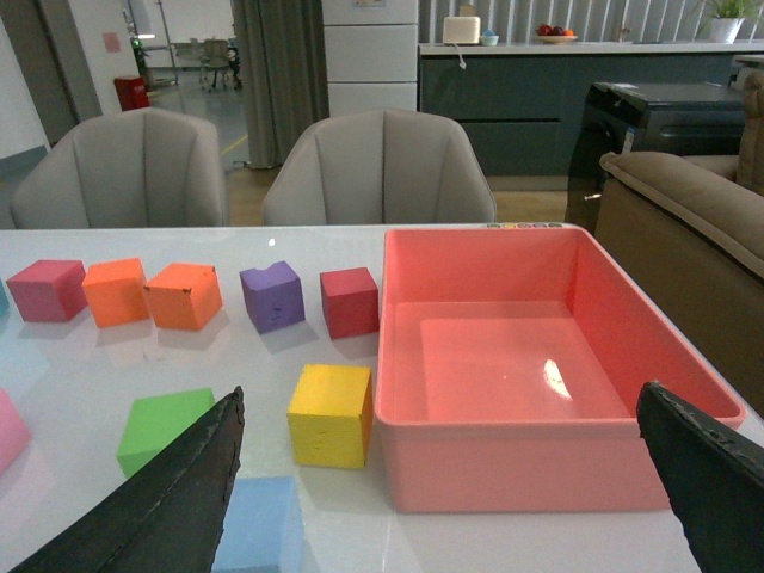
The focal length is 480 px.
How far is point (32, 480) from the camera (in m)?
0.402
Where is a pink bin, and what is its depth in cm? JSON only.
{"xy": [521, 343], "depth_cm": 54.8}
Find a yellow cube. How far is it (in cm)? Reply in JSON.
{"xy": [330, 412], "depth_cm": 37.5}
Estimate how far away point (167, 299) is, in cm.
56.6
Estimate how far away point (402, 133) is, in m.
1.044
